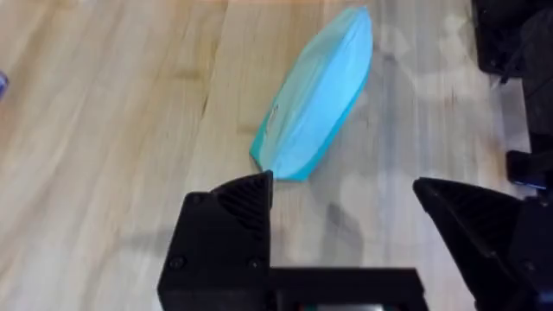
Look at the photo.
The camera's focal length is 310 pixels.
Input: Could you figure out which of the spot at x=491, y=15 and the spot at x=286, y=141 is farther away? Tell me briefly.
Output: It would be the spot at x=491, y=15.
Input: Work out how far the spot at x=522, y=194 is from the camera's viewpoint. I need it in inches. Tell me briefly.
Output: Maybe 16.4 in.
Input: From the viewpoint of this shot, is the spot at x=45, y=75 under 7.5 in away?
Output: no
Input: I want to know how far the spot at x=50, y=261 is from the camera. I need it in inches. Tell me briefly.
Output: 12.4 in or so.
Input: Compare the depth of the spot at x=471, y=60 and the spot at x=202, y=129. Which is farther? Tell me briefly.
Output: the spot at x=471, y=60
